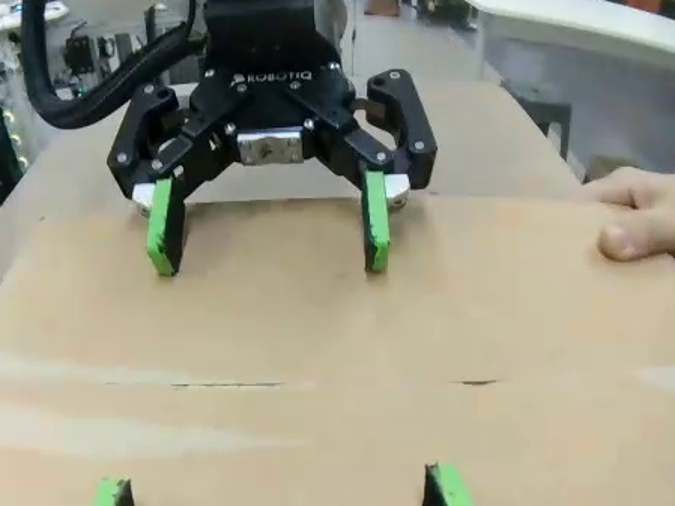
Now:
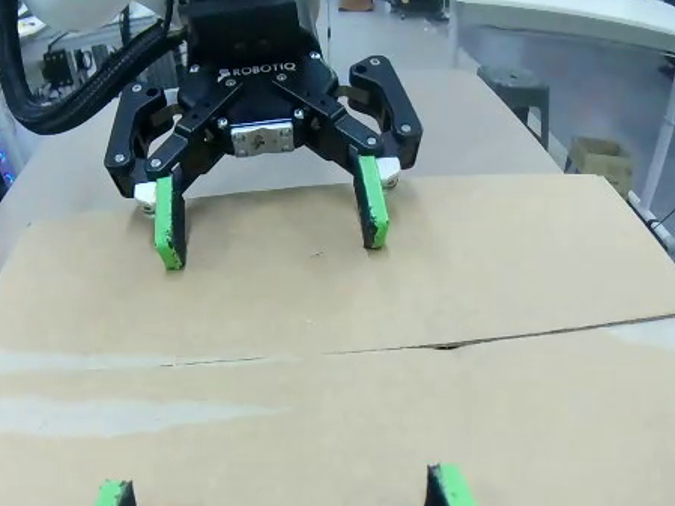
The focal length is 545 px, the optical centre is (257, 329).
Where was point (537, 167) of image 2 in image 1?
[557, 190]
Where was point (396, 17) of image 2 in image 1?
[421, 24]
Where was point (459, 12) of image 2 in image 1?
[487, 24]
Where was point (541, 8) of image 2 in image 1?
[570, 24]
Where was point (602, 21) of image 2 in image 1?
[629, 42]
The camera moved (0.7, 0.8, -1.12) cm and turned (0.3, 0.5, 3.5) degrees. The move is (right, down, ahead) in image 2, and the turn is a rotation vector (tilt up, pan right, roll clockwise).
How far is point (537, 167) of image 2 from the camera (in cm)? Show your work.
Same point in image 1: (557, 190)
Lens distortion: too large to triangulate
Depth by eye ~ 48.7 cm
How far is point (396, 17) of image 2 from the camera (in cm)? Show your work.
Same point in image 1: (421, 24)
Lens distortion: too large to triangulate
Depth by eye ~ 392.5 cm
